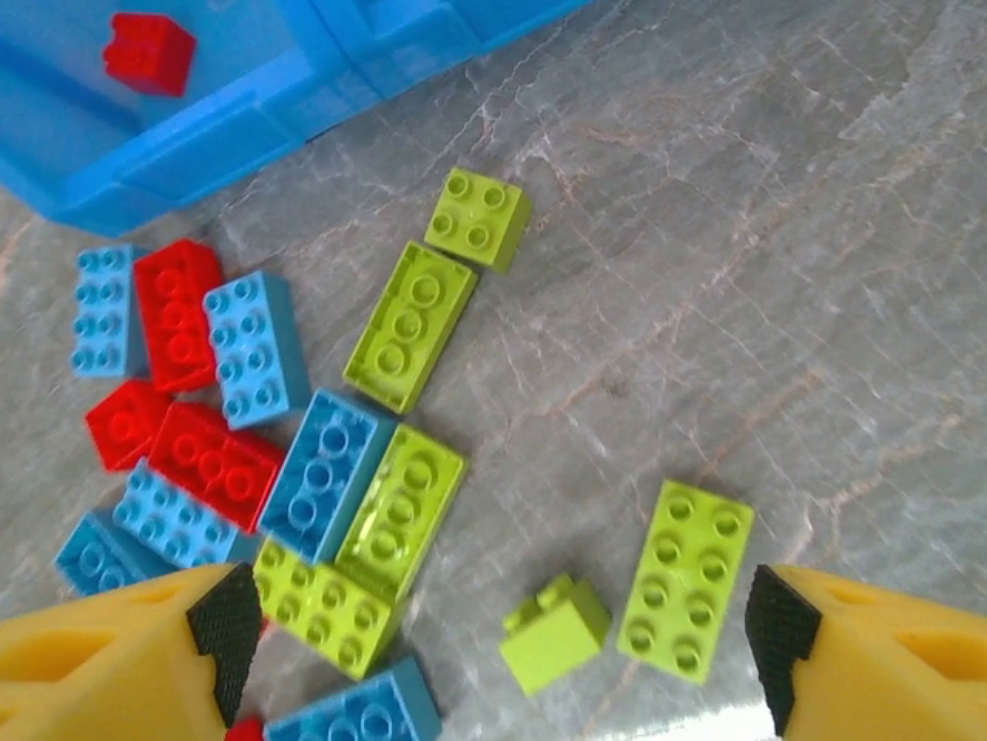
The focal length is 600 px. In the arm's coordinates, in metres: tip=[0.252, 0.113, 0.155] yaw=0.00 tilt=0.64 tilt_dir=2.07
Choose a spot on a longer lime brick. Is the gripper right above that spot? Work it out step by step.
Longer lime brick: at (687, 579)
Going straight down, the gripper lands at: (627, 492)
Gap right in the picture: about 0.021 m
Gap up in the picture: about -0.028 m
Picture right, in the arm's axes = (cos(yaw), sin(yaw)) = (cos(0.00), sin(0.00)) = (1.000, 0.000)
Picture up, in the arm's axes = (-sin(yaw), cos(yaw)) = (0.000, 1.000)
Move = gap right * picture right + gap up * picture up = 0.021 * (1.000, 0.000) + (-0.028) * (0.000, 1.000) = (0.021, -0.028) m
Target = tip + move = (0.252, 0.113) + (0.021, -0.028) = (0.273, 0.085) m
Length of the move = sqrt(0.021^2 + (-0.028)^2) = 0.035 m
Lined up (within 0.02 m)? 0.035 >= 0.02, so no
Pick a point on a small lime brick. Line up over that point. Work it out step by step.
Small lime brick: at (555, 630)
Going straight down, the gripper lands at: (627, 492)
Gap right in the picture: about -0.020 m
Gap up in the picture: about -0.043 m
Picture right, in the arm's axes = (cos(yaw), sin(yaw)) = (cos(0.00), sin(0.00)) = (1.000, 0.000)
Picture up, in the arm's axes = (-sin(yaw), cos(yaw)) = (0.000, 1.000)
Move = gap right * picture right + gap up * picture up = -0.020 * (1.000, 0.000) + (-0.043) * (0.000, 1.000) = (-0.020, -0.043) m
Target = tip + move = (0.252, 0.113) + (-0.020, -0.043) = (0.232, 0.070) m
Length of the move = sqrt((-0.020)^2 + (-0.043)^2) = 0.047 m
Lined up already (within 0.02 m)? 0.047 >= 0.02, so no
